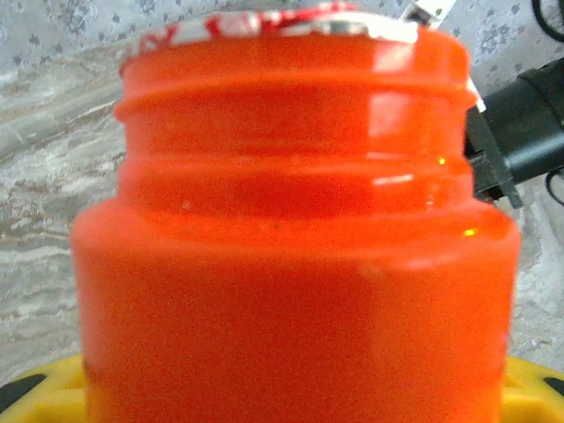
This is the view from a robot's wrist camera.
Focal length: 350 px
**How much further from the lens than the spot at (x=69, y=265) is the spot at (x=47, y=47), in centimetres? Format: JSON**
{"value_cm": 15}

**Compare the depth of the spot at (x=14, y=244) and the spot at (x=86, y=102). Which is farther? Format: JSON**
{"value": "spot at (x=86, y=102)"}

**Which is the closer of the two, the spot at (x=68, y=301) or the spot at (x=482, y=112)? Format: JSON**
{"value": "spot at (x=482, y=112)"}

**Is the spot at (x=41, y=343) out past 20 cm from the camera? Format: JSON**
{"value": true}

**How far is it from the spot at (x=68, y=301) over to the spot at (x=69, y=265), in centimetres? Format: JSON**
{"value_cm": 3}

